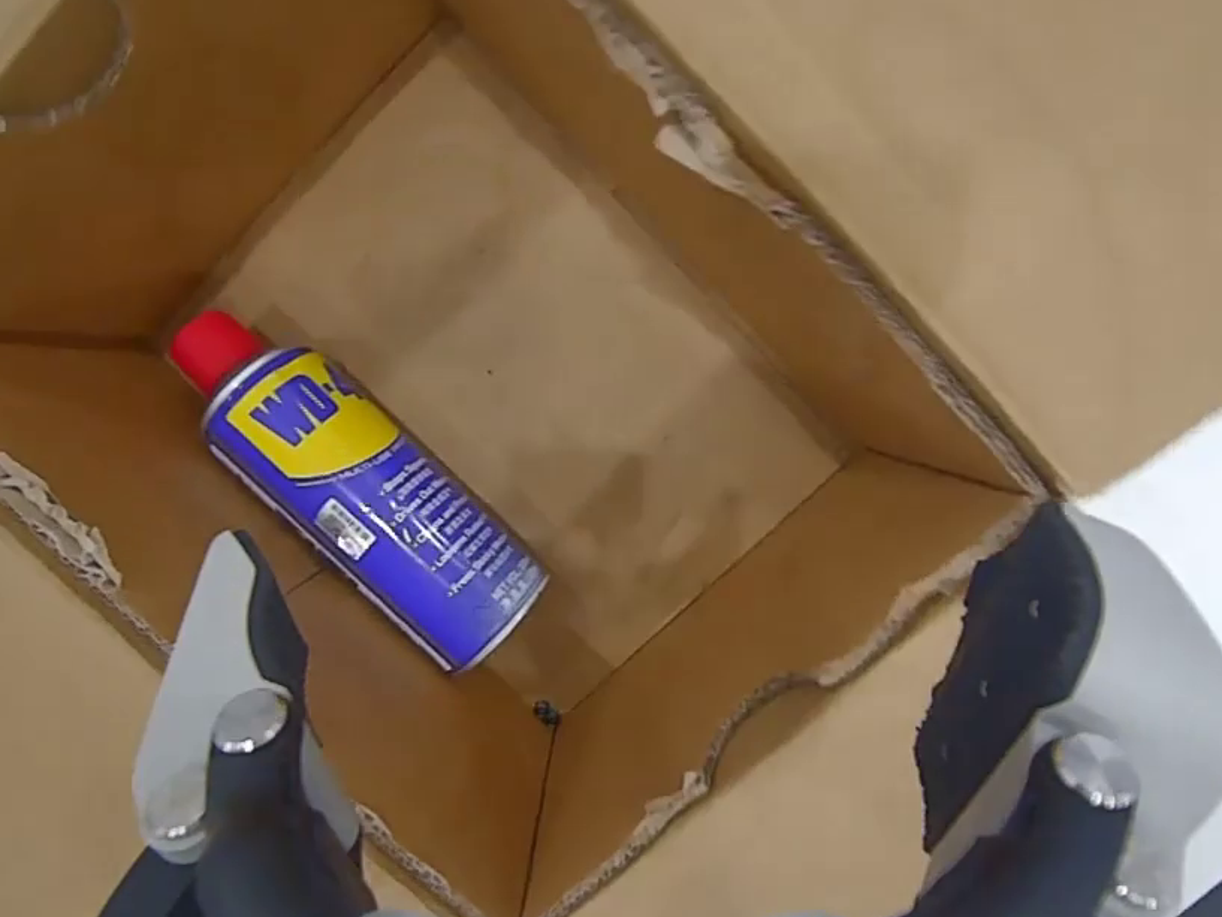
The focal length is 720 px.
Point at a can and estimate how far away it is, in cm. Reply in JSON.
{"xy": [289, 425], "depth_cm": 29.8}
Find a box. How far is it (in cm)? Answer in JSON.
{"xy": [800, 162], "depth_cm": 18.6}
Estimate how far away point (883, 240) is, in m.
0.188
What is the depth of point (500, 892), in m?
0.255
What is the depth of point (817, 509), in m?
0.339
